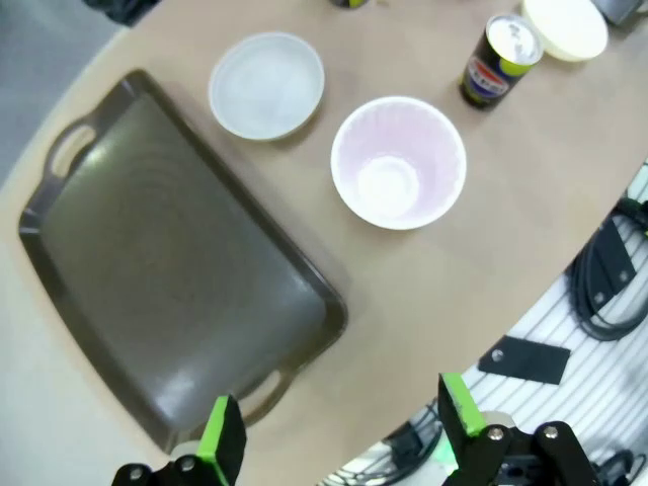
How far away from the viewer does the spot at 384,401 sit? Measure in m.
0.374 m
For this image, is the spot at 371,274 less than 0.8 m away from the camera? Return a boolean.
True
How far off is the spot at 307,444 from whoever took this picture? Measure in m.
0.375 m
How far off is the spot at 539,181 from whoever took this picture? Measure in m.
0.365 m
